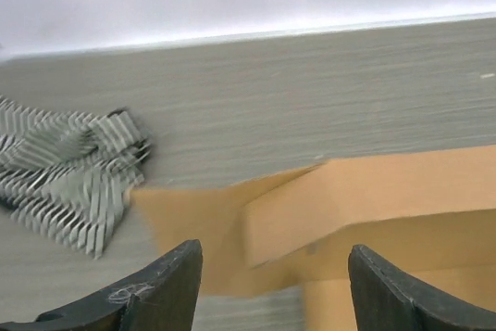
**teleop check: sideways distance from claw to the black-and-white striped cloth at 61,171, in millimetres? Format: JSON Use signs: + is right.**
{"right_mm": -258}

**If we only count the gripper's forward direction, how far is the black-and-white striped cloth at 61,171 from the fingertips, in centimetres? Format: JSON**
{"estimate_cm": 22.3}

